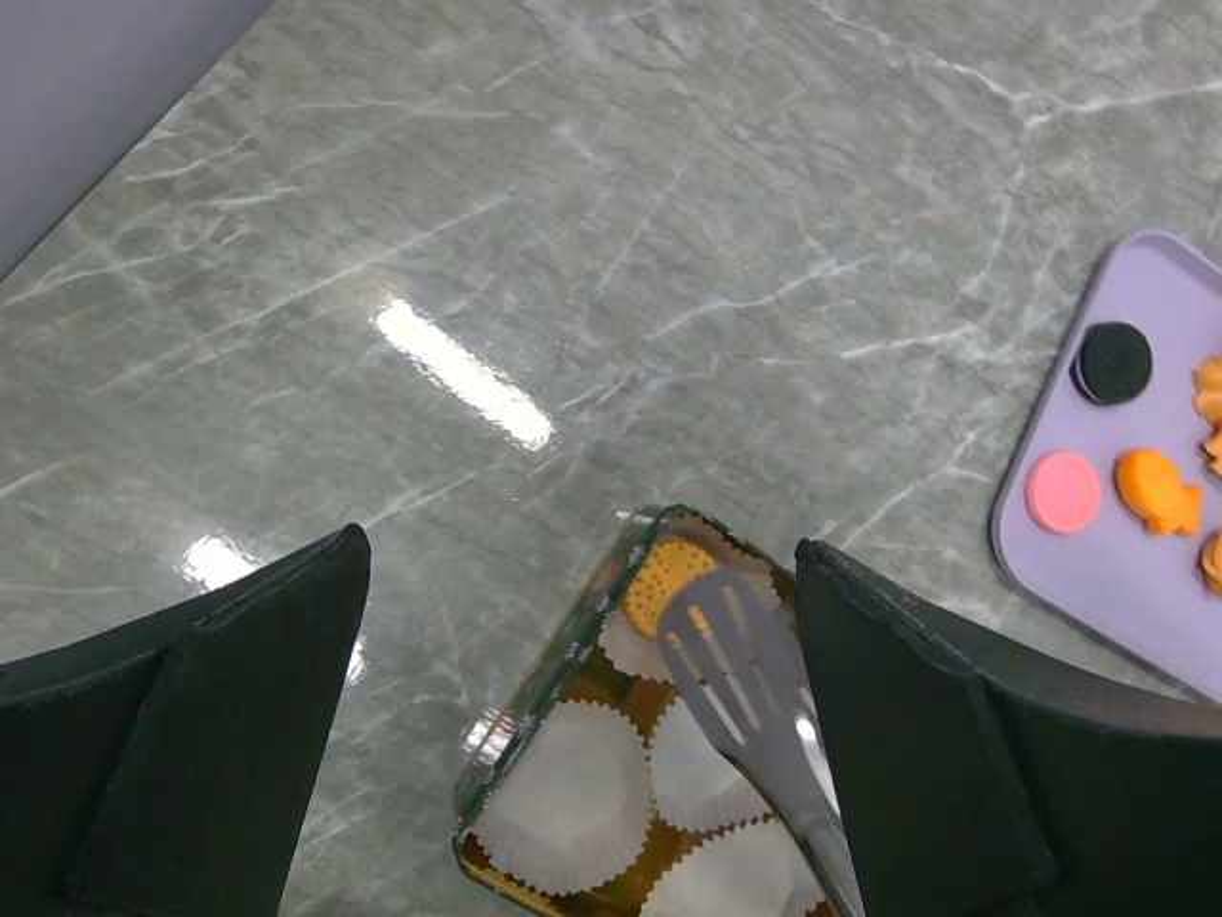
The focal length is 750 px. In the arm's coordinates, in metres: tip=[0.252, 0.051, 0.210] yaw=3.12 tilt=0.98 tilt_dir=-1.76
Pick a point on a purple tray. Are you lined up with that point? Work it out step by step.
Purple tray: pixel (1121, 581)
Where the gripper would land if lowered straight down: (489, 532)
Offset right in the image: about 0.351 m
Offset up in the image: about -0.024 m
Image right, in the arm's axes = (cos(yaw), sin(yaw)) = (cos(3.12), sin(3.12)) = (-1.000, 0.022)
Image up, in the arm's axes = (-sin(yaw), cos(yaw)) = (-0.022, -1.000)
Move = offset right * image right + offset up * image up = 0.351 * (-1.000, 0.022) + (-0.024) * (-0.022, -1.000) = (-0.350, 0.032) m
Target = tip + move = (0.252, 0.051) + (-0.350, 0.032) = (-0.098, 0.083) m
Distance to move = sqrt((-0.350)^2 + 0.032^2) = 0.351 m
Lined up (within 0.02 m)? 0.351 >= 0.02, so no
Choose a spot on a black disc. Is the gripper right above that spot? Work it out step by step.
Black disc: pixel (1114, 363)
Where the gripper would land if lowered straight down: (489, 532)
Offset right in the image: about 0.334 m
Offset up in the image: about 0.095 m
Image right, in the arm's axes = (cos(yaw), sin(yaw)) = (cos(3.12), sin(3.12)) = (-1.000, 0.022)
Image up, in the arm's axes = (-sin(yaw), cos(yaw)) = (-0.022, -1.000)
Move = offset right * image right + offset up * image up = 0.334 * (-1.000, 0.022) + 0.095 * (-0.022, -1.000) = (-0.336, -0.088) m
Target = tip + move = (0.252, 0.051) + (-0.336, -0.088) = (-0.084, -0.037) m
Distance to move = sqrt((-0.336)^2 + (-0.088)^2) = 0.347 m
Lined up (within 0.02 m)? 0.347 >= 0.02, so no
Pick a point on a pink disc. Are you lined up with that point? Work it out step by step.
Pink disc: pixel (1062, 482)
Where the gripper would land if lowered straight down: (489, 532)
Offset right in the image: about 0.305 m
Offset up in the image: about 0.031 m
Image right, in the arm's axes = (cos(yaw), sin(yaw)) = (cos(3.12), sin(3.12)) = (-1.000, 0.022)
Image up, in the arm's axes = (-sin(yaw), cos(yaw)) = (-0.022, -1.000)
Move = offset right * image right + offset up * image up = 0.305 * (-1.000, 0.022) + 0.031 * (-0.022, -1.000) = (-0.306, -0.024) m
Target = tip + move = (0.252, 0.051) + (-0.306, -0.024) = (-0.054, 0.027) m
Distance to move = sqrt((-0.306)^2 + (-0.024)^2) = 0.307 m
Lined up (within 0.02 m)? 0.307 >= 0.02, so no
